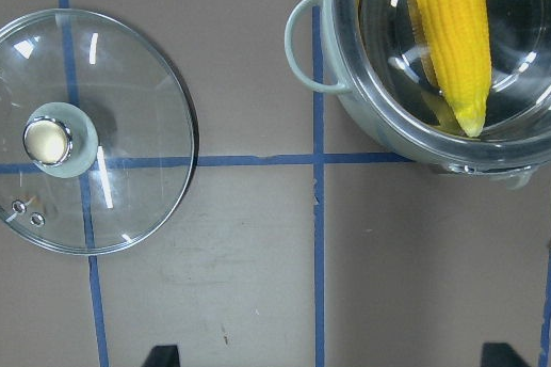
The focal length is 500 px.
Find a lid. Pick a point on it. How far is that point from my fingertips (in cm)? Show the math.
Where the fingertips would meet: pixel (329, 357), depth ~ 15.9 cm
Lid: pixel (115, 185), depth ~ 50.4 cm
Ahead = object depth - fingertip depth = 50.4 - 15.9 = 34.5 cm
Right of the fingertips ~ -19.1 cm
Down from the fingertips ~ -9.0 cm
Total distance = sqrt(ahead**2 + right**2 + down**2) = sqrt(34.5**2 + (-19.1)**2 + (-9.0)**2) = 40.4 cm
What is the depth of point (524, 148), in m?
0.36
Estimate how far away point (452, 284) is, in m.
0.52
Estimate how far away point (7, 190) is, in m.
0.51
